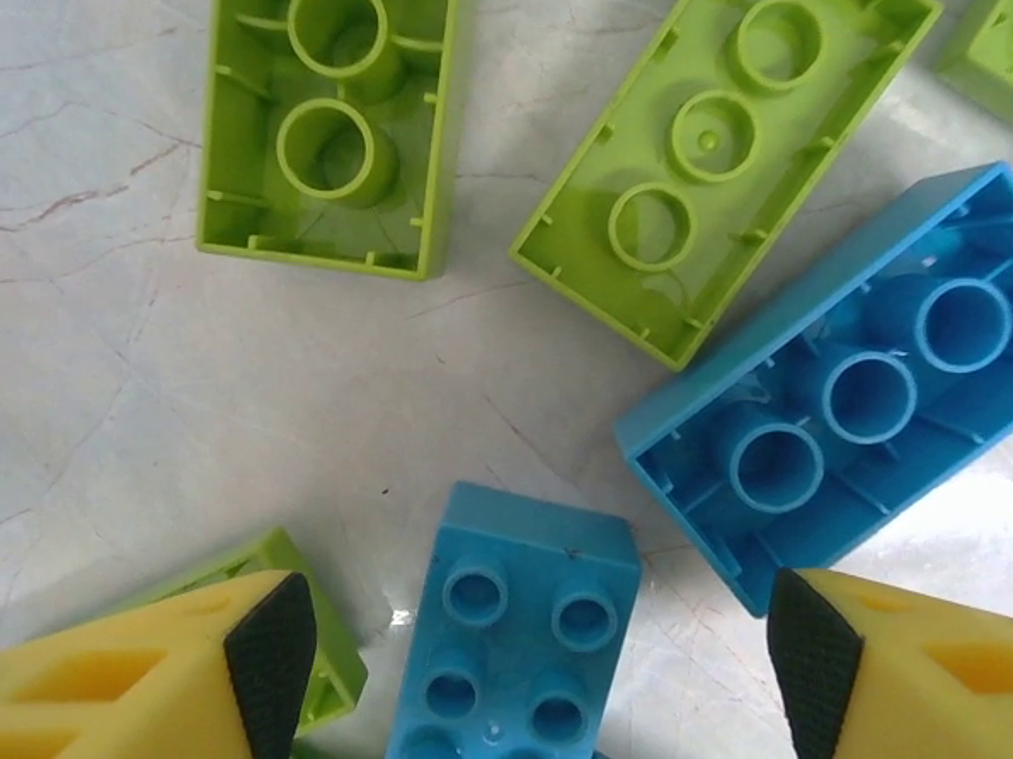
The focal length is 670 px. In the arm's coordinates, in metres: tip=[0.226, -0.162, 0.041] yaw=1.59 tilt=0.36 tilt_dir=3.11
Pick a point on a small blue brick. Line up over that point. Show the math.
Small blue brick: pixel (518, 640)
Going straight down, the gripper lands at: (539, 587)
Gap right in the image ≈ -0.003 m
Gap up in the image ≈ -0.008 m
Image right, in the arm's axes = (cos(yaw), sin(yaw)) = (cos(1.59), sin(1.59)) = (-0.019, 1.000)
Image up, in the arm's axes = (-sin(yaw), cos(yaw)) = (-1.000, -0.019)
Move = gap right × image right + gap up × image up = -0.003 × (-0.019, 1.000) + (-0.008) × (-1.000, -0.019) = (0.008, -0.003) m
Goal = tip + move = (0.226, -0.162) + (0.008, -0.003) = (0.234, -0.165) m
Distance to move = √(0.008² + (-0.003)²) = 0.009 m
Lined up before moving (within 0.02 m)? 0.009 < 0.02, so yes
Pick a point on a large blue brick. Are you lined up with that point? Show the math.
Large blue brick: pixel (870, 393)
Going straight down, the gripper lands at: (539, 587)
Gap right in the image ≈ 0.049 m
Gap up in the image ≈ 0.029 m
Image right, in the arm's axes = (cos(yaw), sin(yaw)) = (cos(1.59), sin(1.59)) = (-0.019, 1.000)
Image up, in the arm's axes = (-sin(yaw), cos(yaw)) = (-1.000, -0.019)
Move = gap right × image right + gap up × image up = 0.049 × (-0.019, 1.000) + 0.029 × (-1.000, -0.019) = (-0.030, 0.048) m
Goal = tip + move = (0.226, -0.162) + (-0.030, 0.048) = (0.196, -0.114) m
Distance to move = √((-0.030)² + 0.048²) = 0.057 m
Lined up (within 0.02 m)? 0.057 ≥ 0.02, so no
